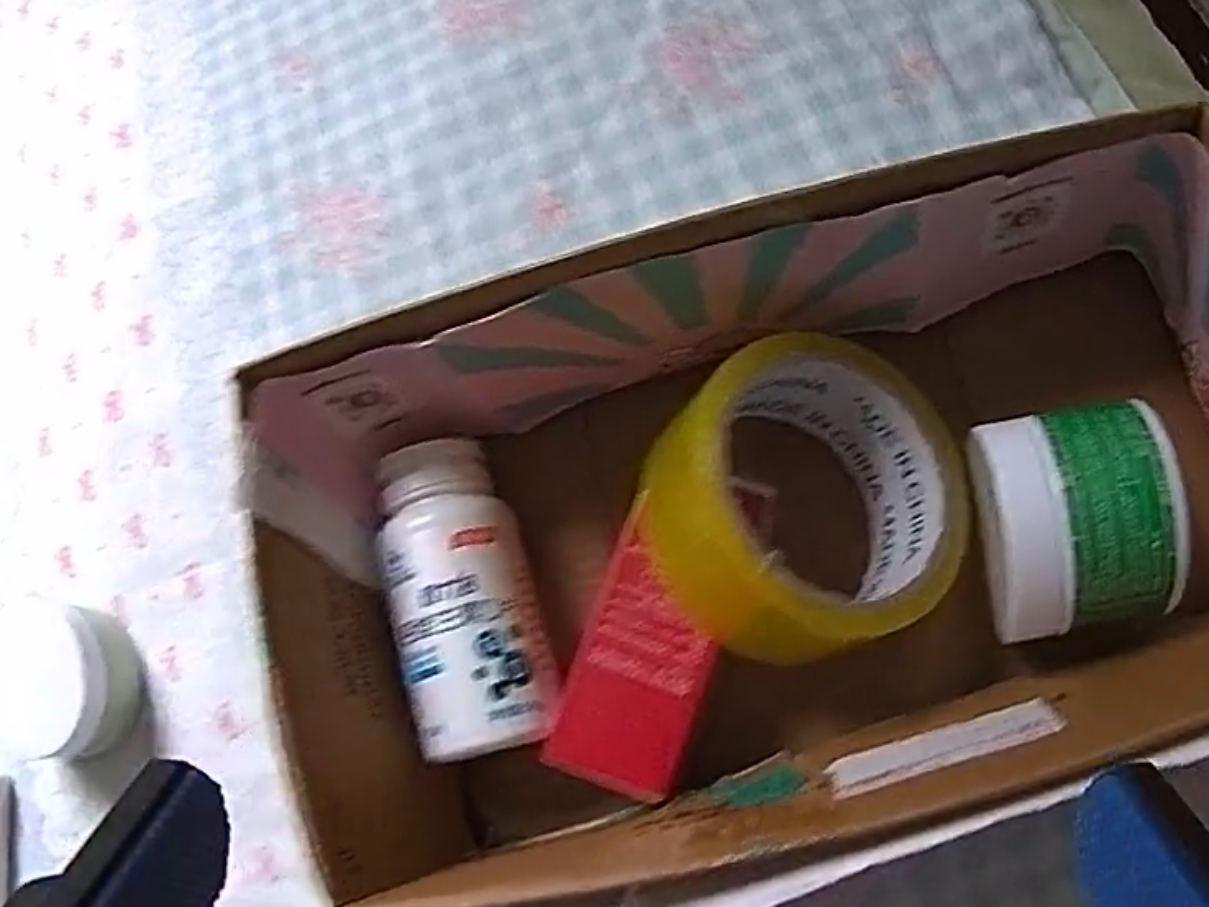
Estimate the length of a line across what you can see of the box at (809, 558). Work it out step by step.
True span ~ 18.1 cm
Edges: (705, 215), (897, 849)
Apparent span = sqrt((897 - 705)**2 + (849 - 215)**2) = 662 px
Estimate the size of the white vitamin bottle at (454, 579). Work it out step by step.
True span ~ 10.8 cm
Edges: (418, 443), (499, 749)
Apparent span = sqrt((499 - 418)**2 + (749 - 443)**2) = 317 px
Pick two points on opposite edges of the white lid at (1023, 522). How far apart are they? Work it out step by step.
True span ~ 6.5 cm
Edges: (1008, 421), (1040, 637)
Apparent span = sqrt((1040 - 1008)**2 + (637 - 421)**2) = 218 px
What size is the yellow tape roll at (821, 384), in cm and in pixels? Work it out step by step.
True span ~ 9.2 cm
Edges: (696, 396), (917, 618)
Apparent span = sqrt((917 - 696)**2 + (618 - 396)**2) = 313 px
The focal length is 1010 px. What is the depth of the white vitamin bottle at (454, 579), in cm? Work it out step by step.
Distance = focal length * true span / apparent span = 1010 * 10.8 / 317 = 34.4 cm
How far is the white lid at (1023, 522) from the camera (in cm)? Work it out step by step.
Distance = focal length * true span / apparent span = 1010 * 6.5 / 218 = 30.1 cm
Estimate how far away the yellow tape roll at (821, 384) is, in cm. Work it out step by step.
Distance = focal length * true span / apparent span = 1010 * 9.2 / 313 = 29.7 cm
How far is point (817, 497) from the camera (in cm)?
35.2
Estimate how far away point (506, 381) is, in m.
0.336
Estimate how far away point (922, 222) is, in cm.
28.4
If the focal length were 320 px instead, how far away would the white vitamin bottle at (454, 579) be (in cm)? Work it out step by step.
Distance = focal length * true span / apparent span = 320 * 10.8 / 317 = 10.9 cm
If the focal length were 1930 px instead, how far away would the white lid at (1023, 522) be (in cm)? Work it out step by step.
Distance = focal length * true span / apparent span = 1930 * 6.5 / 218 = 57.5 cm
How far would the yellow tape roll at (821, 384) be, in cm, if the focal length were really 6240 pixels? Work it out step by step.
Distance = focal length * true span / apparent span = 6240 * 9.2 / 313 = 183.4 cm
